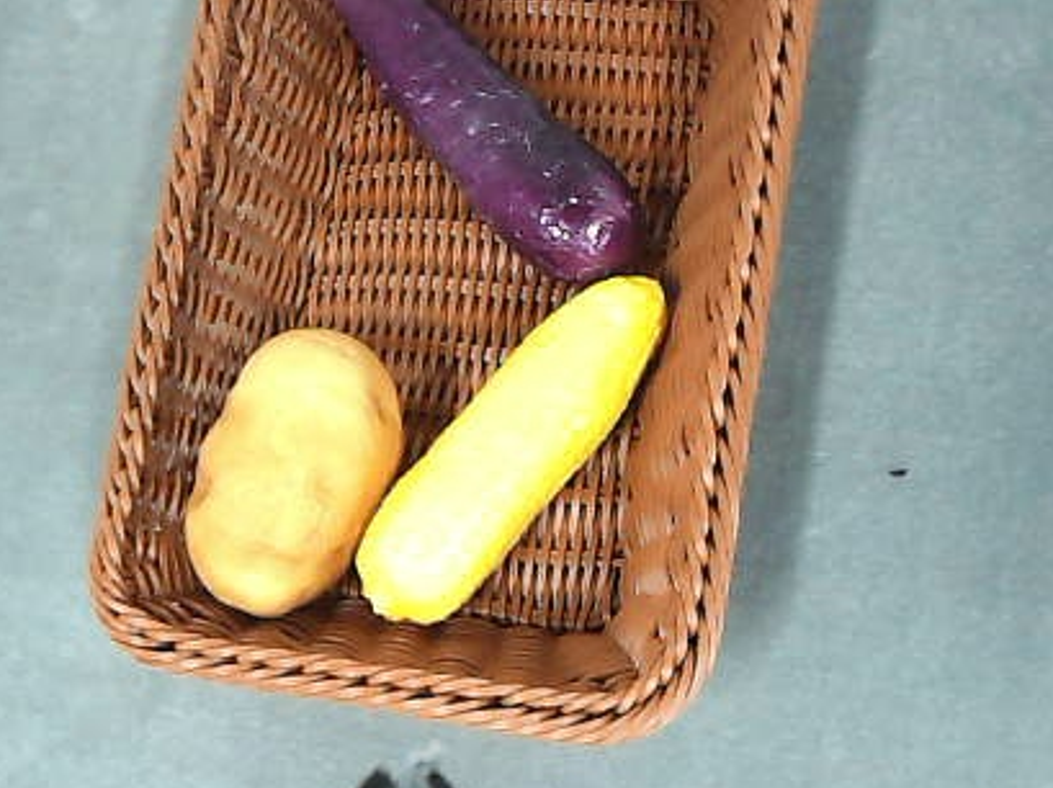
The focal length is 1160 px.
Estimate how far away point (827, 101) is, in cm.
40.0
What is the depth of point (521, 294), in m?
0.399
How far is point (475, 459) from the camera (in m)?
0.349
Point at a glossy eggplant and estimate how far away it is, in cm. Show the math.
Location: (482, 117)
Opposite edges: (441, 163), (519, 81)
Apparent span = sqrt((519 - 441)**2 + (163 - 81)**2) = 113 px
True span ~ 3.5 cm
Depth = focal length * true span / apparent span = 1160 * 3.5 / 113 = 35.9 cm
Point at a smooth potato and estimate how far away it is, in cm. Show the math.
Location: (294, 469)
Opposite edges: (224, 604), (358, 343)
Apparent span = sqrt((358 - 224)**2 + (604 - 343)**2) = 293 px
True span ~ 9.1 cm
Depth = focal length * true span / apparent span = 1160 * 9.1 / 293 = 36.0 cm
